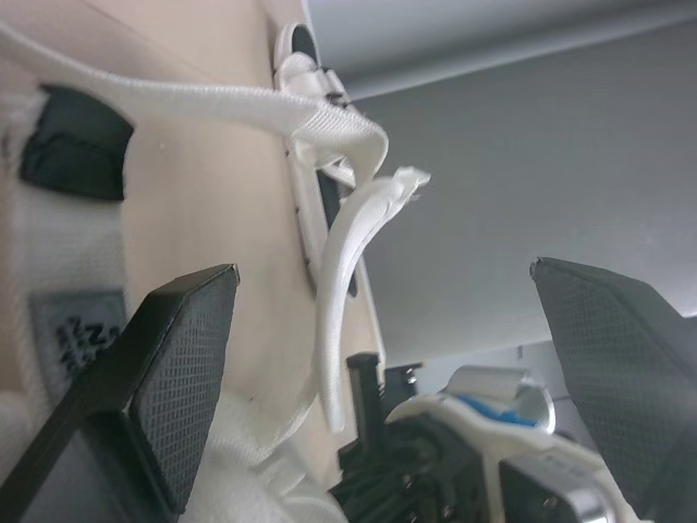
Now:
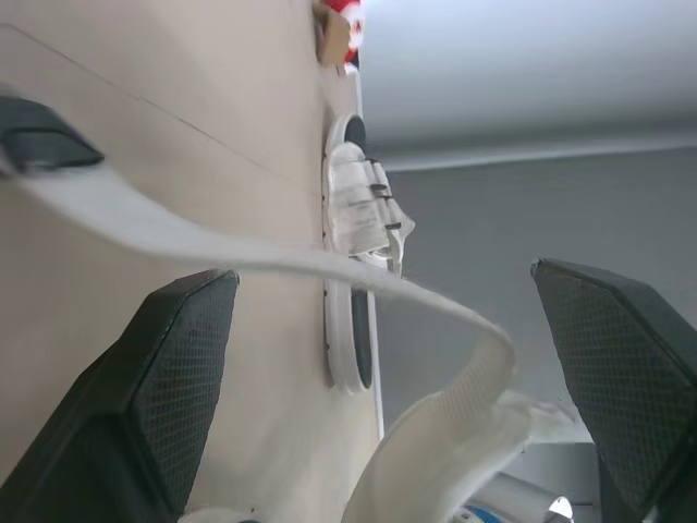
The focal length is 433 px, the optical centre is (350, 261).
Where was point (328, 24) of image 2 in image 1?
out of view
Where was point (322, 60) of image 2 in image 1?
out of view
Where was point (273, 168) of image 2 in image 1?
[215, 75]
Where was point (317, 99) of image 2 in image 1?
[256, 9]
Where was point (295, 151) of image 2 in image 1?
[239, 62]
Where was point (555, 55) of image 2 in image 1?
out of view
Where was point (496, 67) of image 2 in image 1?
out of view
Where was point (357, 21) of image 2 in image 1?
out of view
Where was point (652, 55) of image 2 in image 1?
out of view
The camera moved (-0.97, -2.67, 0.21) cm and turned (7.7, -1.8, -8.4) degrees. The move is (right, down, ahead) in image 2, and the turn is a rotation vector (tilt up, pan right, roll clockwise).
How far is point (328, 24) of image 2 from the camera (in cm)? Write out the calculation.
Same point in image 1: out of view, so can't triangulate
Estimated depth: about 40.5 cm
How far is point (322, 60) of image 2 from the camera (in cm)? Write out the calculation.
Same point in image 1: out of view, so can't triangulate
Estimated depth: about 41.8 cm
